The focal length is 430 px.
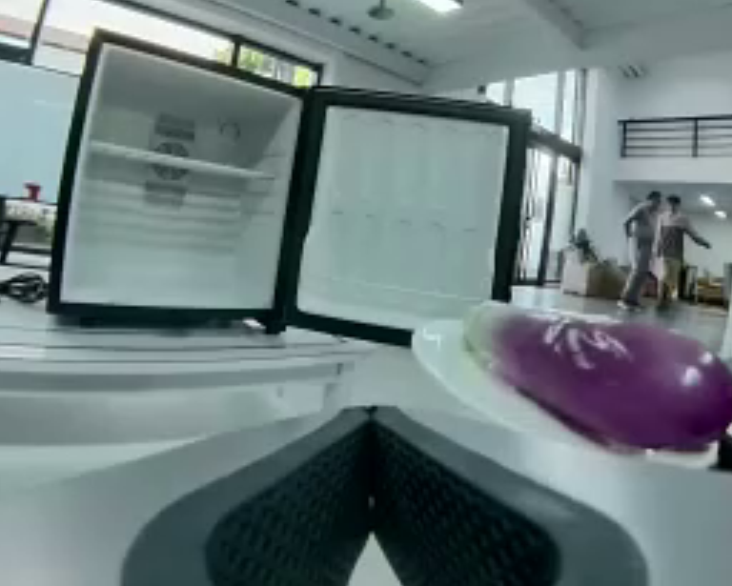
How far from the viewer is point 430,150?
744 mm

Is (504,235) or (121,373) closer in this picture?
(121,373)

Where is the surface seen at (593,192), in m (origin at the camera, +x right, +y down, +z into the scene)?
(2.655, -1.083, 4.591)

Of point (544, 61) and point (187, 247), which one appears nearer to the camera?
point (187, 247)

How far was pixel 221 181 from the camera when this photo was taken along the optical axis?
3.042ft

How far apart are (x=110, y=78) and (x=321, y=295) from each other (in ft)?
1.84

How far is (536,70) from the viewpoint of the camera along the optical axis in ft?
10.88

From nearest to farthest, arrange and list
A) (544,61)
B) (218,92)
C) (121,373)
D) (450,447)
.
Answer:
1. (450,447)
2. (121,373)
3. (218,92)
4. (544,61)

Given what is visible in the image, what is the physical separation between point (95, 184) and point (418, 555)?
91.5 centimetres

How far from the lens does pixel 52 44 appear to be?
101.44 inches

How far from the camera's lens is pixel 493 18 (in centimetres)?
303.5

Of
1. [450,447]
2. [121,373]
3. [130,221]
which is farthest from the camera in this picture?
[130,221]

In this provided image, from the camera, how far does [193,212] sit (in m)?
0.91

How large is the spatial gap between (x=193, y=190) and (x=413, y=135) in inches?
19.69

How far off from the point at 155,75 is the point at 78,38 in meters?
3.23

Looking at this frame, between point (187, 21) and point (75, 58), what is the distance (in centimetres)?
100.2

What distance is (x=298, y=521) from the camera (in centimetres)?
8.8

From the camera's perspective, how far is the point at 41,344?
21.92 inches

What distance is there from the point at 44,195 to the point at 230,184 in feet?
8.58

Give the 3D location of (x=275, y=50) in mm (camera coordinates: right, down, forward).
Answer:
(-849, -2233, 3526)

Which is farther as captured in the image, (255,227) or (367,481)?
(255,227)

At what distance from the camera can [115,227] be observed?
0.82 meters

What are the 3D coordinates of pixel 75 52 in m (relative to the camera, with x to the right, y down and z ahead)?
(-2.361, -1.829, 2.700)
